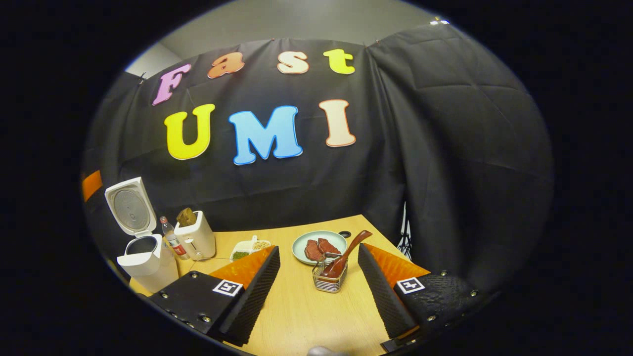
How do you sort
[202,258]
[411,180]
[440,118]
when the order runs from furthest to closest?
[411,180] → [440,118] → [202,258]

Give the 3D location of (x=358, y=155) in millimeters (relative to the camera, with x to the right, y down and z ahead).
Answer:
(226, -160, 853)

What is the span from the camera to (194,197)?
63.9 centimetres

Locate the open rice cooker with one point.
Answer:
(141,247)

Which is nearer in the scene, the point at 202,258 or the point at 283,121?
the point at 202,258

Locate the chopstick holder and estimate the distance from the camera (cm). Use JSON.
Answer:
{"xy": [327, 281], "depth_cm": 31.7}

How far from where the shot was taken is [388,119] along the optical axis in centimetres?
83.5

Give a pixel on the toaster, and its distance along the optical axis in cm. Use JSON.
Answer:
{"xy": [197, 236], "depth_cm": 40.4}

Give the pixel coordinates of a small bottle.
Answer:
(170, 238)

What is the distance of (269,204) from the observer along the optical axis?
0.774m

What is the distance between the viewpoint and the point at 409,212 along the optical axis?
2.612 ft

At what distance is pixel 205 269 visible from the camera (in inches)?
14.83

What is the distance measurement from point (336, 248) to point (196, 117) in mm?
935

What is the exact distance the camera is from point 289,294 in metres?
0.325

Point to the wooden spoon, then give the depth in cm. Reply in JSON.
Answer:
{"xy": [345, 254], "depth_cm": 35.6}

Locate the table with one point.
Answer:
[306,311]

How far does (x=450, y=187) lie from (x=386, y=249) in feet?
1.497

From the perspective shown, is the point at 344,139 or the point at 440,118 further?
the point at 344,139

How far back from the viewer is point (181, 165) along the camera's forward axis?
59.3 cm

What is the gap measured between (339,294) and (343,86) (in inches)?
43.14

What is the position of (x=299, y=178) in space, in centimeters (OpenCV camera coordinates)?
(-8.8, -1.4, 79.8)

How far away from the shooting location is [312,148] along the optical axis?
2.614 ft

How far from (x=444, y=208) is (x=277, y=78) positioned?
3.792ft
